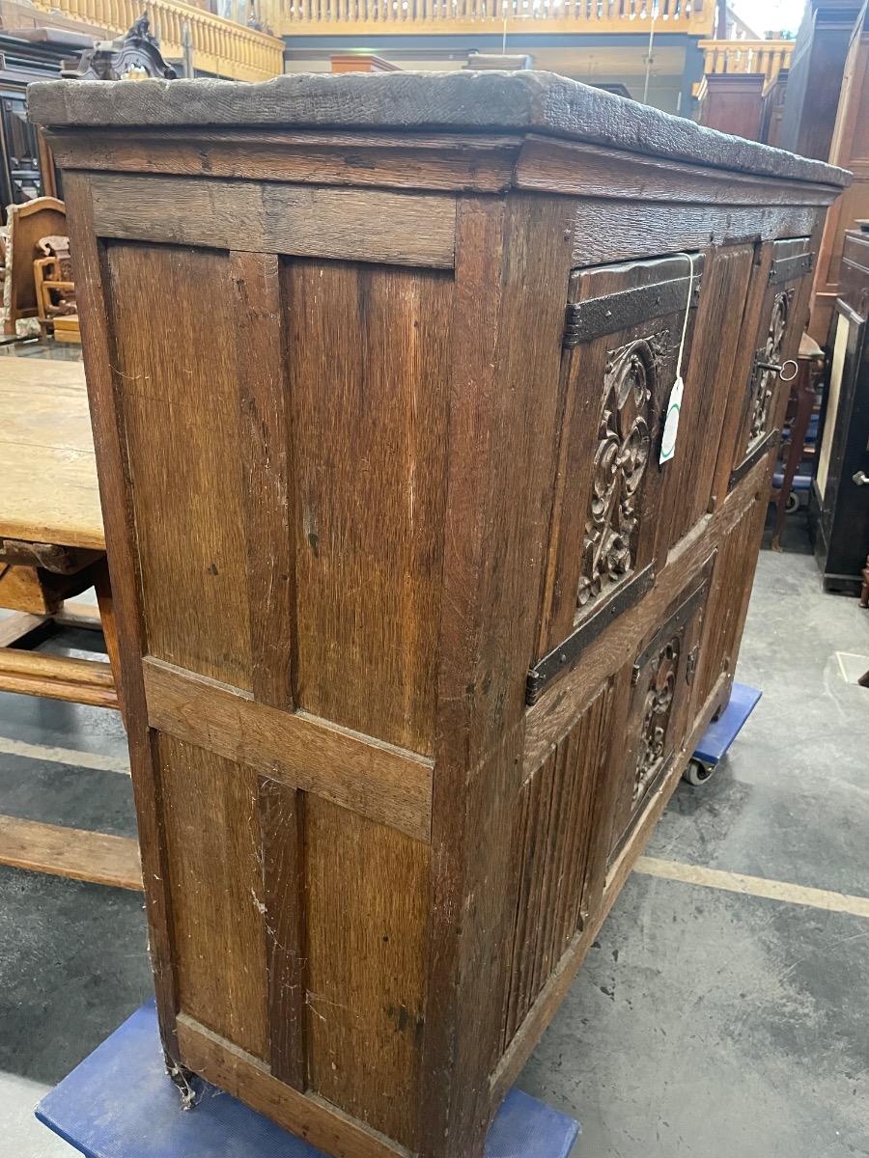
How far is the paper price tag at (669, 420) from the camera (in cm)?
157.7
